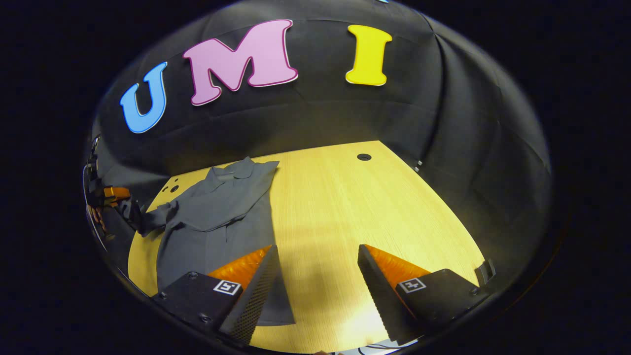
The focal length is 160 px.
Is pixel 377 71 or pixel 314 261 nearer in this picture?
pixel 314 261

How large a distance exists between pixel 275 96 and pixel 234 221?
42.9 cm

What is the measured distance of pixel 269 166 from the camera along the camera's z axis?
505mm

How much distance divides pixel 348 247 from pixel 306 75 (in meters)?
0.533

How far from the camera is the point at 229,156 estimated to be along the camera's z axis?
587 millimetres

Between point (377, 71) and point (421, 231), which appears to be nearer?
point (421, 231)

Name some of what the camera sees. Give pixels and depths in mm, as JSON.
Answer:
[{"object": "shirt", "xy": [217, 207], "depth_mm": 384}]

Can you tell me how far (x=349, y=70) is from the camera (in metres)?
0.377

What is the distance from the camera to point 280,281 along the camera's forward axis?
0.229 meters

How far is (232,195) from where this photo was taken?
16.21 inches

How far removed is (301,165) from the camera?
1.813ft

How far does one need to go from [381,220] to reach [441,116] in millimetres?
629

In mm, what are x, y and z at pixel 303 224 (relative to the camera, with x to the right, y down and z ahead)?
(-31, 111, 351)

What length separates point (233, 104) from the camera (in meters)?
0.403

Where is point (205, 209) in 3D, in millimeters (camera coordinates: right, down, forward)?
(-325, 94, 373)

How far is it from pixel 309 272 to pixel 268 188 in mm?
294

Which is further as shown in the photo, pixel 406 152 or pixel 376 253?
pixel 406 152

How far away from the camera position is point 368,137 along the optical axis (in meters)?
0.628
